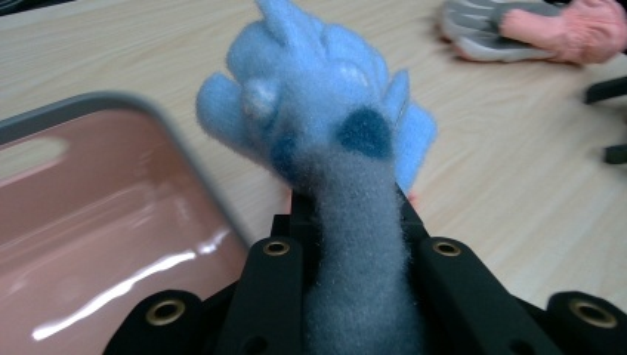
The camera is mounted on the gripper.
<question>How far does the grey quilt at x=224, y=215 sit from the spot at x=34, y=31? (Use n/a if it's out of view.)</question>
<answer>n/a</answer>
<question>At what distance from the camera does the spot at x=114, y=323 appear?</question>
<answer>roughly 20.4 cm</answer>
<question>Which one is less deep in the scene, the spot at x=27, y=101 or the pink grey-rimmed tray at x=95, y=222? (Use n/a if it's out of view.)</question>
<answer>the pink grey-rimmed tray at x=95, y=222</answer>
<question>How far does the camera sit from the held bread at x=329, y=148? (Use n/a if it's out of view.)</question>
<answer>n/a</answer>
